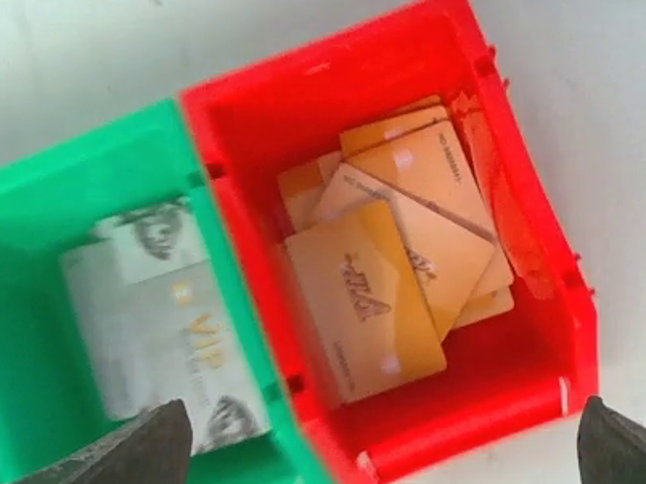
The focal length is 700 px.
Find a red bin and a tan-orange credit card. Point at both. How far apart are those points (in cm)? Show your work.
Red bin: pixel (270, 114), depth ~ 29.9 cm
Tan-orange credit card: pixel (351, 264), depth ~ 32.5 cm
Offset in the image plane ~ 7.0 cm
Depth offset = 32.5 - 29.9 = 2.6 cm
Total distance = sqrt(offset in the image plane**2 + depth offset**2) = sqrt(7.0**2 + 2.6**2) = 7.5 cm
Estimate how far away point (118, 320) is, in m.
0.34
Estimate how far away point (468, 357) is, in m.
0.34
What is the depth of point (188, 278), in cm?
33.3
